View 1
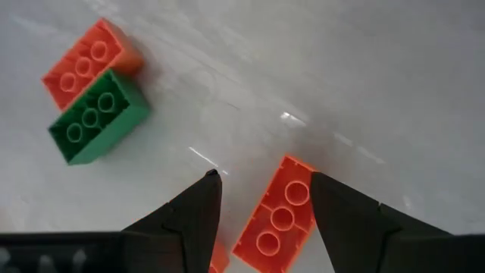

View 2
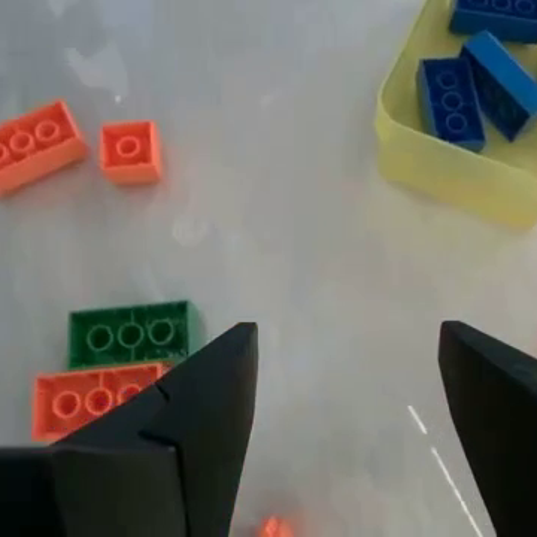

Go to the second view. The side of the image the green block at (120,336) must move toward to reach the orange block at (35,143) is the left.
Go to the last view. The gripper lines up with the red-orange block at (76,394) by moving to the left.
